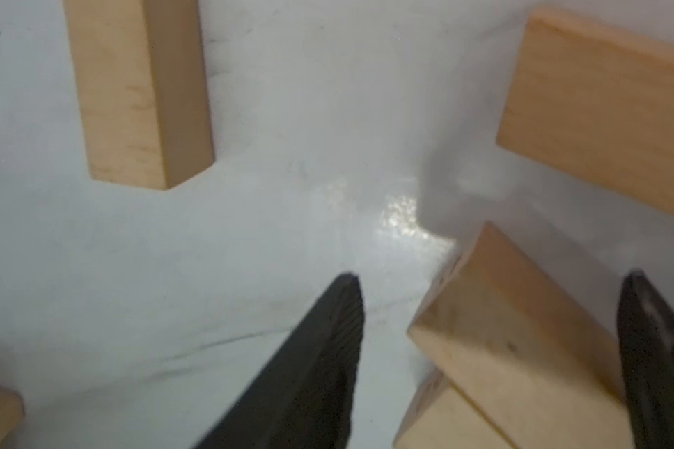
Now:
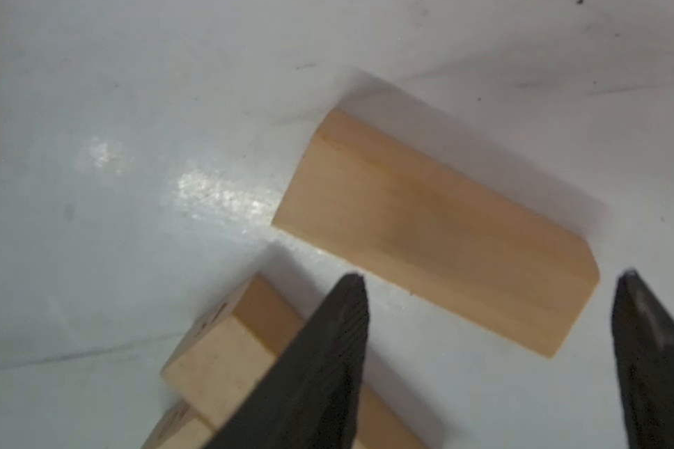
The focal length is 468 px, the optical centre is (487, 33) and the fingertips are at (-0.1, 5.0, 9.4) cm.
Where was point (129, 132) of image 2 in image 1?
[341, 74]
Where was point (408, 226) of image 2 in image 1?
[673, 132]
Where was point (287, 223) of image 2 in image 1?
[515, 143]
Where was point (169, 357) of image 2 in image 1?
[411, 321]
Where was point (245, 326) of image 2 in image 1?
[487, 279]
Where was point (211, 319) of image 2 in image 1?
[447, 275]
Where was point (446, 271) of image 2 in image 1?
out of view
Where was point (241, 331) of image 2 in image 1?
[483, 284]
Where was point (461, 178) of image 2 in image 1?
out of view
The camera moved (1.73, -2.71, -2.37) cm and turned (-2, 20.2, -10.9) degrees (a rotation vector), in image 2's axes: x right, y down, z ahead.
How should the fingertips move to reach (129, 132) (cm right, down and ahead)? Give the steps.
Same point in image 1: (341, 74)
Lens distortion: small
Without the rotation = (341, 74) rotated by (2, -20.2, 10.9) degrees = (124, 12)
Disparity in y = 12 - 132 = -120 px
Pixels from centre = 12 - 33 = -21 px
Depth = (focal length * move down - pixels from centre * move ahead) / disparity = (468 * (-2.71) - (-21) * (-2.37)) / (-120) = (-1268.28 - 49.77) / (-120) = -1318.05 / (-120) = 11.0 cm
Right of the camera = (x - centre x) * depth / focal length = (129 - 487) * 11.0 / 468 = -8.4 cm
Down from the camera = (y - centre y) * depth / focal length = (132 - 33) * 11.0 / 468 = 2.3 cm
Offset = (right, down, depth) - fingertips = (-8.4, 2.3, 11.0) - (-0.1, 5.0, 9.4) = (-8.3, -2.7, 1.6) cm
If I closed now, would that point be between the fingertips? no
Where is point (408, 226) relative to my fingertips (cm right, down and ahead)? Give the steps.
Same point in image 1: (673, 132)
Lens distortion: small
Without the rotation = (673, 132) rotated by (2, -20.2, 10.9) degrees = (481, 125)
Disparity in y = 125 - 226 = -101 px
Pixels from centre = 125 - 33 = 92 px
Depth = (focal length * move down - pixels from centre * move ahead) / disparity = (468 * (-2.71) - 92 * (-2.37)) / (-101) = (-1268.28 - (-218.04)) / (-101) = -1050.24 / (-101) = 10.4 cm
Right of the camera ≈ -1.8 cm
Down from the camera ≈ 4.0 cm
Offset = (right, down, depth) - fingertips = (-1.8, 4.0, 10.4) - (-0.1, 5.0, 9.4) = (-1.7, -1.0, 1.0) cm
If I closed now, would that point be between the fingertips? maybe
